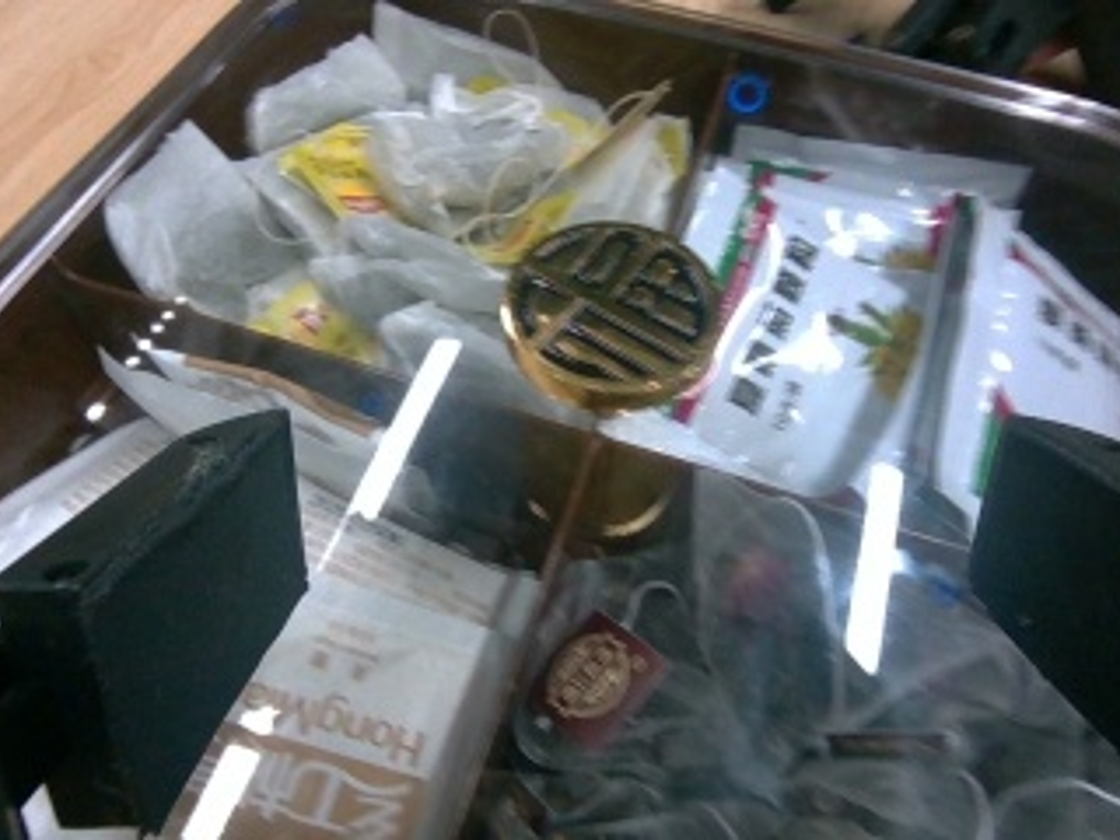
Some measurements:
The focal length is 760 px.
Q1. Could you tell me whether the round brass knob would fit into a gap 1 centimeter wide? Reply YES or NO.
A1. NO

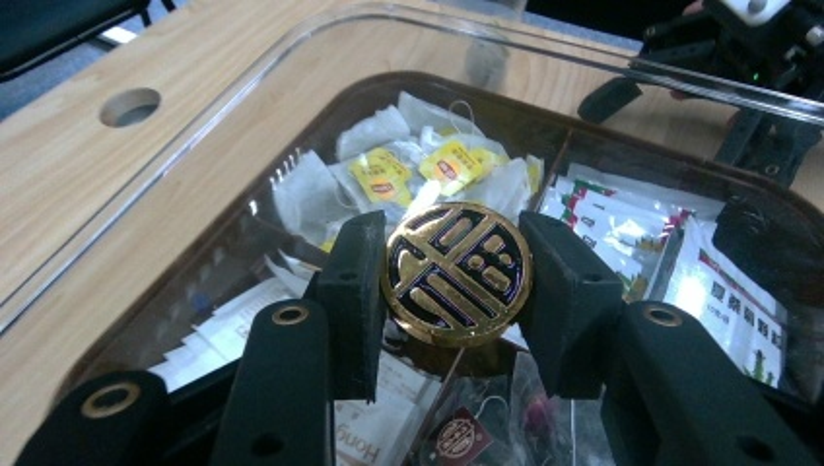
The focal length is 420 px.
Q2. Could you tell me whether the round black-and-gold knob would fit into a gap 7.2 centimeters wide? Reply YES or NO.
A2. YES

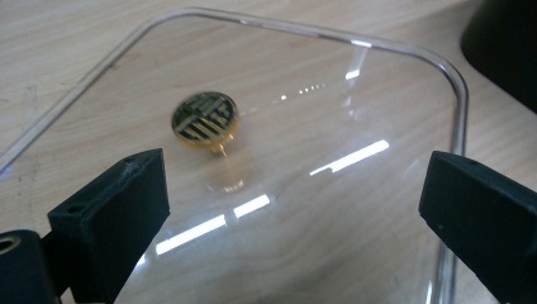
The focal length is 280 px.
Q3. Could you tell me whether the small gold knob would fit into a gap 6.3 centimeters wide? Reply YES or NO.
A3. YES

